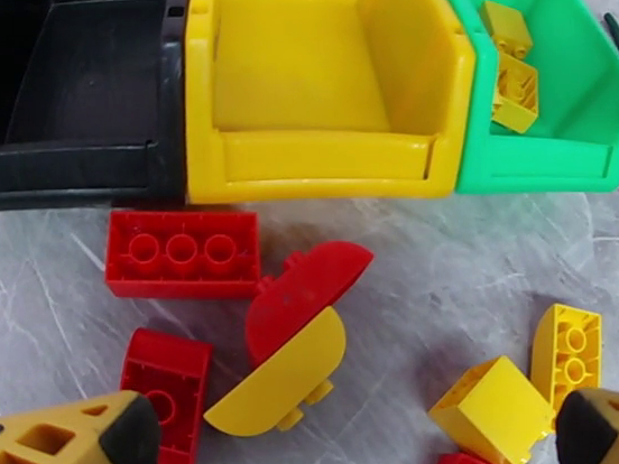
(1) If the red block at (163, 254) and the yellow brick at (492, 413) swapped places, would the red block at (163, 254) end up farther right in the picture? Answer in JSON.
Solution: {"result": "yes"}
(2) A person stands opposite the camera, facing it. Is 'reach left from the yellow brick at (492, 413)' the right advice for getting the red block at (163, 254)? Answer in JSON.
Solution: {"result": "no"}
